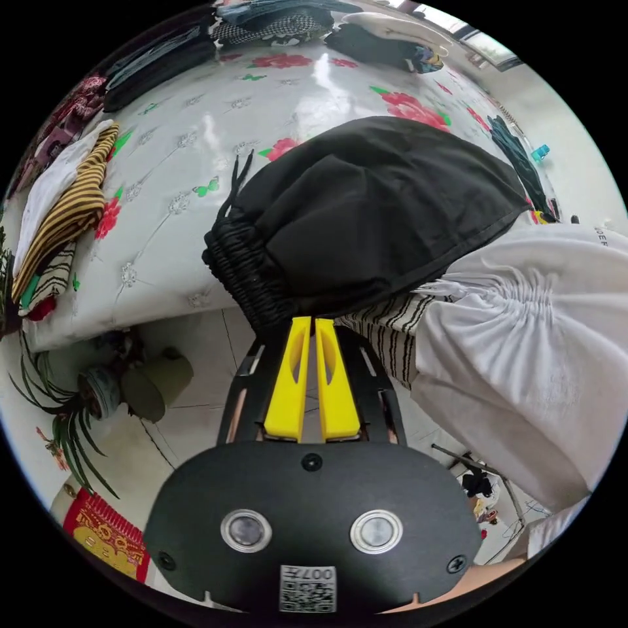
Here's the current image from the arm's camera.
Input: Guess how far the spot at (236, 179) is from the lens.
Output: 18.3 centimeters
